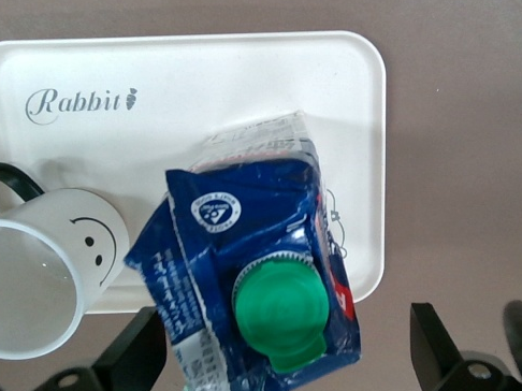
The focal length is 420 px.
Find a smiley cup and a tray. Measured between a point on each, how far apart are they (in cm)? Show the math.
Smiley cup: at (32, 275), depth ≈ 32.1 cm
Tray: at (184, 83), depth ≈ 31.3 cm
Gap across the image ≈ 19.2 cm
Depth gap = 32.1 − 31.3 = 0.8 cm
Straight-line distance = √(gap across the image² + depth gap²) = √(19.2² + 0.8²) = 19.2 cm
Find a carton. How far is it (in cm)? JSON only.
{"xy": [259, 265], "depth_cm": 12.9}
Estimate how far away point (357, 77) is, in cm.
31.4
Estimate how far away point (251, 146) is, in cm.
26.3
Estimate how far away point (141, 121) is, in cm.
31.9
